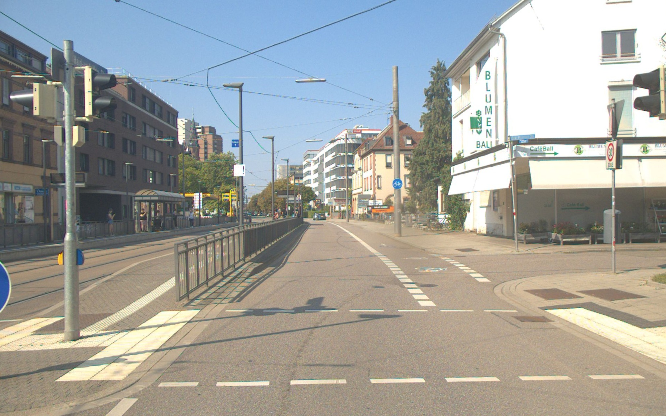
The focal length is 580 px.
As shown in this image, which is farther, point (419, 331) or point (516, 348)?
point (419, 331)

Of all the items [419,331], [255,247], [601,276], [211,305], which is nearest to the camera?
[419,331]

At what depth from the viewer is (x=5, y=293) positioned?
17.2ft

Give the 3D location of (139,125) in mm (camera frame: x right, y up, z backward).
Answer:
(-24586, 10015, -74709)

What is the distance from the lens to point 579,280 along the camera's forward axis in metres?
12.0

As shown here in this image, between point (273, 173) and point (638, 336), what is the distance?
70.0ft

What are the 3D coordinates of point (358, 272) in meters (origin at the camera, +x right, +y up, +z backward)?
(0.62, -1.49, -14.24)

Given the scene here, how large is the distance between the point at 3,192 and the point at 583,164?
3978cm

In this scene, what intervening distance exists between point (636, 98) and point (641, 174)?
8.96m

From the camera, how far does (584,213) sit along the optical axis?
22.2 metres

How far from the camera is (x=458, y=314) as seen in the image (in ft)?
28.6

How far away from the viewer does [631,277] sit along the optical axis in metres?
11.6

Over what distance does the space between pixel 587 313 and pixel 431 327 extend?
260 cm

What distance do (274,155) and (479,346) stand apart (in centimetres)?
2136

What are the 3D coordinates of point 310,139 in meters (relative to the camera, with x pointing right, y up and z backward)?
(-2.30, 6.60, -59.30)

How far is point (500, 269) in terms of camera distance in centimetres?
1401

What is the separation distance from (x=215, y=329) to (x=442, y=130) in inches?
2090

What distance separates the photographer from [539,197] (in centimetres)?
2408

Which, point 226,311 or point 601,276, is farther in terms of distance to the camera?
point 601,276

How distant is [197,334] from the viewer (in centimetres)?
728

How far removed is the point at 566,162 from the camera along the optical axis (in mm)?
20056

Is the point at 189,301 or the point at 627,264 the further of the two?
the point at 627,264

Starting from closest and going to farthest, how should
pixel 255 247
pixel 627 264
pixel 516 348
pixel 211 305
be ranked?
pixel 516 348 < pixel 211 305 < pixel 627 264 < pixel 255 247
